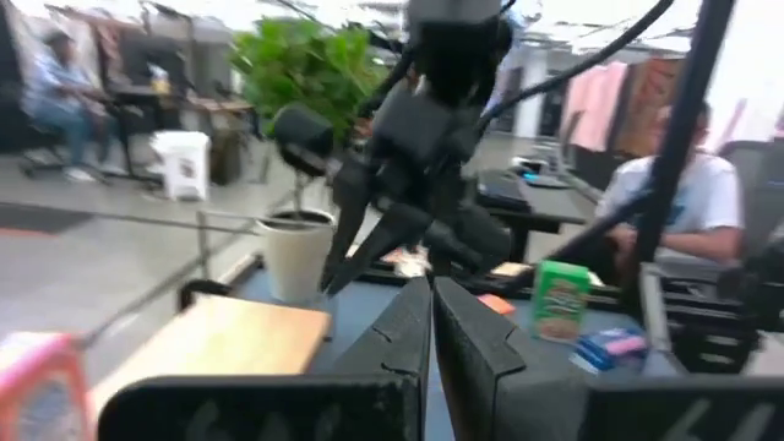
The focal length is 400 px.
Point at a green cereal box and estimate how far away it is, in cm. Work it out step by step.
Position in the image: (561, 288)
Endpoints: (553, 339), (566, 264)
Apparent size = sqrt((566 - 553)^2 + (339 - 264)^2) = 76 px
Physical size: about 12.3 cm
Depth = focal length * physical size / apparent size = 400 * 12.3 / 76 = 64.7 cm
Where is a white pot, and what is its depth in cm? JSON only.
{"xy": [295, 249], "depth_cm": 62.8}
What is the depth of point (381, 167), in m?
0.271
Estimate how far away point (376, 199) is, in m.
0.277
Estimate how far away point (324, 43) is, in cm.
54.6
